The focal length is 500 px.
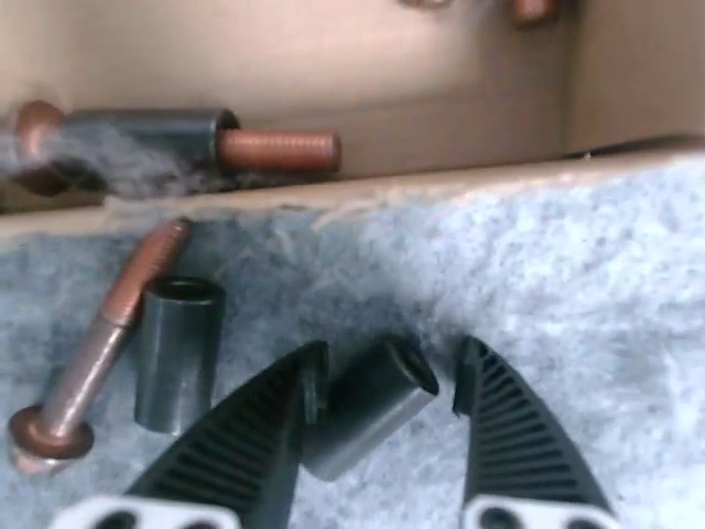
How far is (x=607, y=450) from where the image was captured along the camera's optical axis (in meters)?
0.13

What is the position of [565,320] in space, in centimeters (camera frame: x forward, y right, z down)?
(12.2, 4.9, 1.4)

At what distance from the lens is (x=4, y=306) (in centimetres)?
13.3

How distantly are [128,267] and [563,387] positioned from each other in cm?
11.2

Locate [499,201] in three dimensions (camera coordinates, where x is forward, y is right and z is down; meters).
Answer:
(0.117, 0.031, -0.015)

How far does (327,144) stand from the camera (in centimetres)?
11.2

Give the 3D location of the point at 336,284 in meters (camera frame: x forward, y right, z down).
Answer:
(0.128, -0.008, 0.005)

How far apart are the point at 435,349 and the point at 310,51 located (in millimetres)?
80

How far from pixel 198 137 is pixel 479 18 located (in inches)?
2.74

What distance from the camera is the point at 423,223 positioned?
12.1cm

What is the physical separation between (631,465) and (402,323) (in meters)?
0.07

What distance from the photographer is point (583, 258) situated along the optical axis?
0.388 ft

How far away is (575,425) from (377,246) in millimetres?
69

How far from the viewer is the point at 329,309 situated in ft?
0.42

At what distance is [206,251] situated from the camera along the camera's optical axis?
12.9cm

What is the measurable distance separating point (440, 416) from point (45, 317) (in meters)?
0.11

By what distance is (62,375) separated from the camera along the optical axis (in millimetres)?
125

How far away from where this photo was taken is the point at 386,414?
0.12 m
